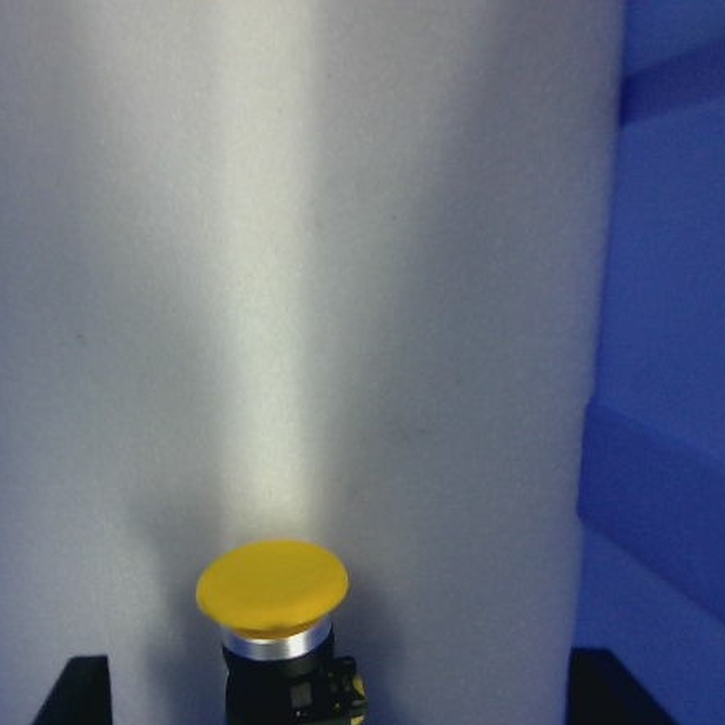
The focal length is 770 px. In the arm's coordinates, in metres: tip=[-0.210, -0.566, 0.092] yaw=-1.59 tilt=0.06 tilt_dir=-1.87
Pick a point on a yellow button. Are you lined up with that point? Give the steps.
Yellow button: pixel (269, 589)
Going straight down, the gripper lands at: (320, 614)
Error right in the image ≈ -0.012 m
Error up in the image ≈ 0.005 m
Image right, in the arm's axes = (cos(yaw), sin(yaw)) = (cos(-1.59), sin(-1.59)) = (-0.019, -1.000)
Image up, in the arm's axes = (-sin(yaw), cos(yaw)) = (1.000, -0.019)
Move = error right × image right + error up × image up = -0.012 × (-0.019, -1.000) + 0.005 × (1.000, -0.019) = (0.005, 0.012) m
New position = tip + move = (-0.210, -0.566) + (0.005, 0.012) = (-0.205, -0.554) m
Distance to move = √(0.005² + 0.012²) = 0.013 m
Lined up (within 0.02 m)? 0.013 < 0.02, so yes
